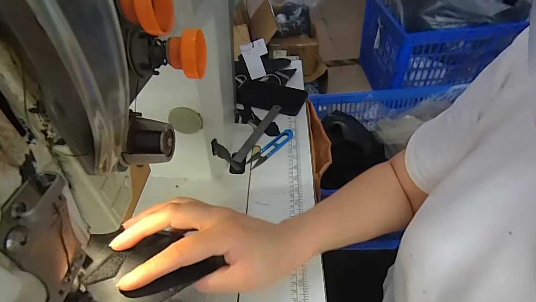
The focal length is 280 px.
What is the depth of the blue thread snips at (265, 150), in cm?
54.7
